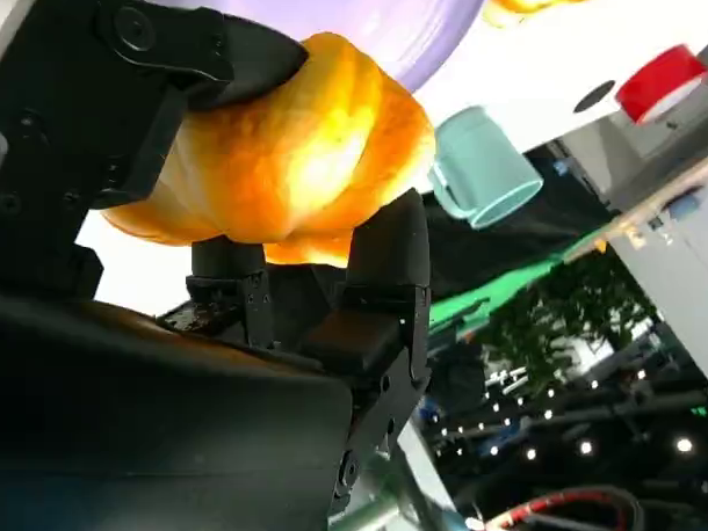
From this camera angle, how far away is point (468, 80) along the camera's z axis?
37.4 centimetres

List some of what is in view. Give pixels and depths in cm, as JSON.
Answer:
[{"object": "plate", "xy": [371, 22], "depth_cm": 25.9}]

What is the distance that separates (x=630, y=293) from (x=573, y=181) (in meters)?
2.680

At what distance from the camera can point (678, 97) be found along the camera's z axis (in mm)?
560

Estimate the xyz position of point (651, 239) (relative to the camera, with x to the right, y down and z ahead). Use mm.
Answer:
(1355, -119, 2035)

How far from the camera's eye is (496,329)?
155.12 inches

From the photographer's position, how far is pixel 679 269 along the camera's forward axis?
1982 millimetres

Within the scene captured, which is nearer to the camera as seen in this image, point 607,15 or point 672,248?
point 607,15

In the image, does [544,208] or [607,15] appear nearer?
[607,15]

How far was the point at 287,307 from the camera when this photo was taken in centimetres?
81.2

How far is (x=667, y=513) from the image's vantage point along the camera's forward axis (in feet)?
7.445

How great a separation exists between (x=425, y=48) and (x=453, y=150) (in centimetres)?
14.7

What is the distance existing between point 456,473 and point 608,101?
11.963ft

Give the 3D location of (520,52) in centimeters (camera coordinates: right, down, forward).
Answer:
(13.8, -17.7, 37.4)

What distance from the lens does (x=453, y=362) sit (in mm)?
3335

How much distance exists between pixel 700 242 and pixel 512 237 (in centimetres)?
147.6

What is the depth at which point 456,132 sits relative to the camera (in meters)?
0.420
